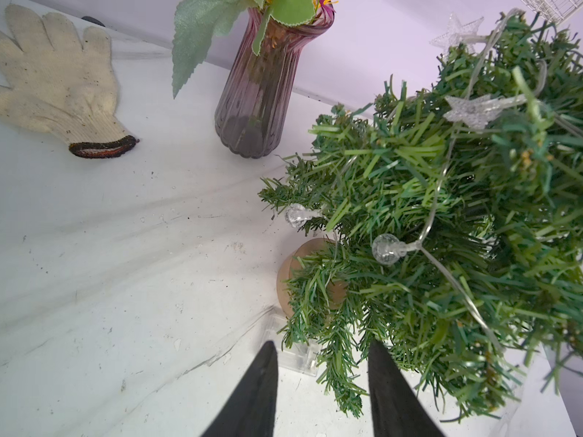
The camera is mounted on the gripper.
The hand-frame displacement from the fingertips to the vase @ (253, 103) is 3.7 in to the left, 2.5 in up and 10.9 in forward.
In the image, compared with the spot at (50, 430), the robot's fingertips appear higher.
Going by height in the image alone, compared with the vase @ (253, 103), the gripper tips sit lower.
